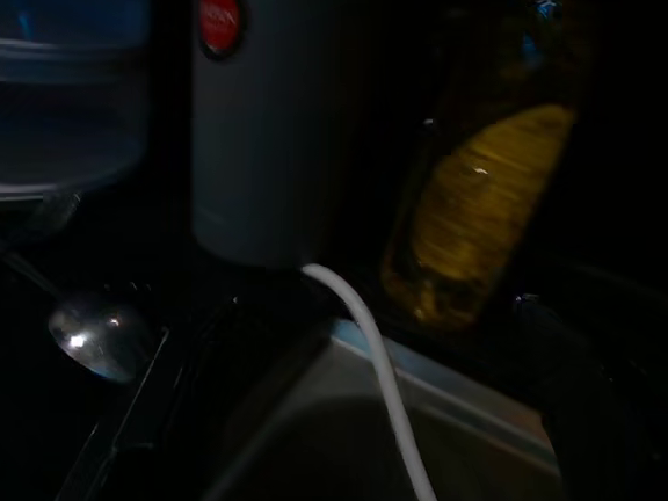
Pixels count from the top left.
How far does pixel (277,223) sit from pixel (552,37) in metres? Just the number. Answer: 0.192
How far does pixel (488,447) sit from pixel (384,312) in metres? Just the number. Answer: 0.107
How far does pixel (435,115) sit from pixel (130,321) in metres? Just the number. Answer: 0.219
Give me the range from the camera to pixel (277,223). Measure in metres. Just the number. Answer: 0.309
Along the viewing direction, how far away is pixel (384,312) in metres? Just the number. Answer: 0.327
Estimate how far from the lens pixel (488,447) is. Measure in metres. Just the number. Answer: 0.296
